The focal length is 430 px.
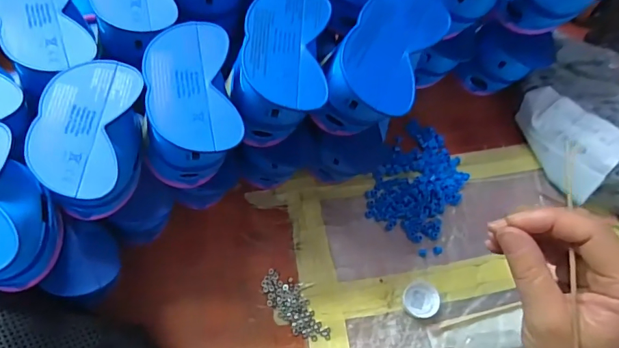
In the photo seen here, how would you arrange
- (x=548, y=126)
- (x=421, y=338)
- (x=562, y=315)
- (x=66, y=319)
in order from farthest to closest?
(x=548, y=126)
(x=421, y=338)
(x=66, y=319)
(x=562, y=315)

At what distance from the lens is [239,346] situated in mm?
372

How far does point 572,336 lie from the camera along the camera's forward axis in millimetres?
245

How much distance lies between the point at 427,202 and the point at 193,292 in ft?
0.774

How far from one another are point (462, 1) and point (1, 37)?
13.60 inches

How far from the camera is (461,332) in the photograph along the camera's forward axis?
39.0 centimetres

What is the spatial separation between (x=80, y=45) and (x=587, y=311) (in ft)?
1.177

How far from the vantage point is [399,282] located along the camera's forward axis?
0.402m

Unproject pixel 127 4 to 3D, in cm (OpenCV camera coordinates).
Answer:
(-13.1, -12.1, 30.8)

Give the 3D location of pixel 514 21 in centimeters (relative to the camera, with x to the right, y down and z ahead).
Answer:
(18.6, -13.8, 42.2)

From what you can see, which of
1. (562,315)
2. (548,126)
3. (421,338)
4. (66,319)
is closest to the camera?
(562,315)

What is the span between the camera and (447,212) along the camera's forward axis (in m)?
0.433

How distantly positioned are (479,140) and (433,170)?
0.076 metres

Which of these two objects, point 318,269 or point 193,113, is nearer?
point 193,113

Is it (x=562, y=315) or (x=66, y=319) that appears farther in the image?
(x=66, y=319)

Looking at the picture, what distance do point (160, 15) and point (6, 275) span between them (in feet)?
0.666

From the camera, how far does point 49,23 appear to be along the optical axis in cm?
29.9

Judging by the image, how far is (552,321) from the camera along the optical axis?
0.824 feet

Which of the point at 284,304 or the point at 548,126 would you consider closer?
the point at 284,304

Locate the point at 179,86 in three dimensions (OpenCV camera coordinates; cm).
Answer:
(-8.6, -5.7, 28.2)

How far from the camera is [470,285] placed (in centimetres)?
40.4

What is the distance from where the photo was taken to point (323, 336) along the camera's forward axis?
377mm

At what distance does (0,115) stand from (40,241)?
0.282ft
